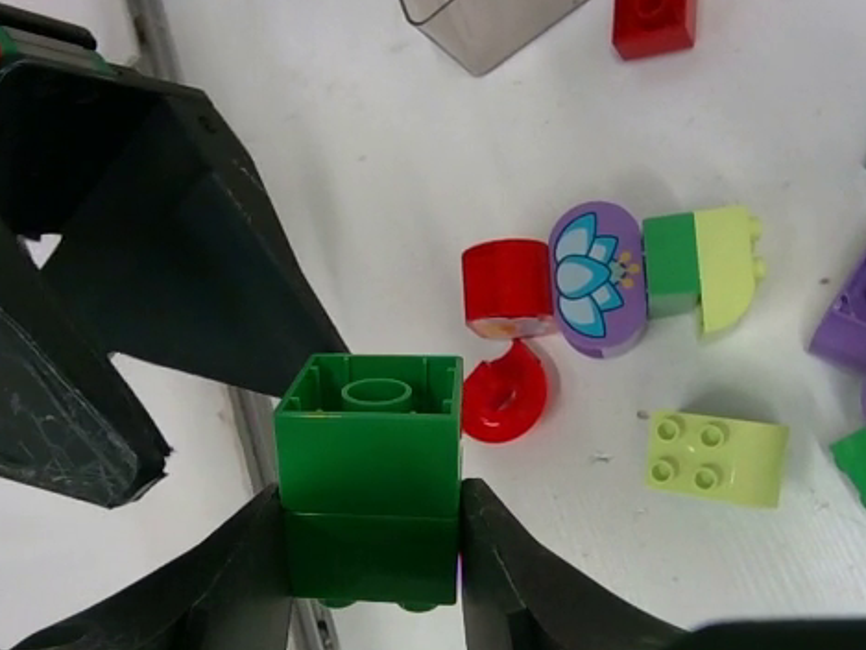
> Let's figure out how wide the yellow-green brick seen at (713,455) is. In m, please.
approx. 0.030 m
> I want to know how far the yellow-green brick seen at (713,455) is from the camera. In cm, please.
approx. 27.2 cm
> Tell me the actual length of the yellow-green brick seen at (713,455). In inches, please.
approx. 1.9 in
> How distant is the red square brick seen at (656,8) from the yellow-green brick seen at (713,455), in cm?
approx. 19.4 cm
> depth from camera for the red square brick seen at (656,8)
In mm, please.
approx. 311 mm
